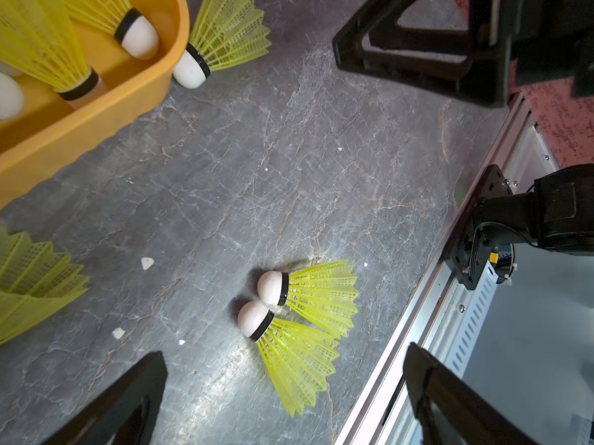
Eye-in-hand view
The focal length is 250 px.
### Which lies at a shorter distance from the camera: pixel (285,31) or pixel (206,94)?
pixel (206,94)

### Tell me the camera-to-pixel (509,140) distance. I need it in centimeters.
47.7 centimeters

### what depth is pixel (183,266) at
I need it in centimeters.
19.7 centimeters

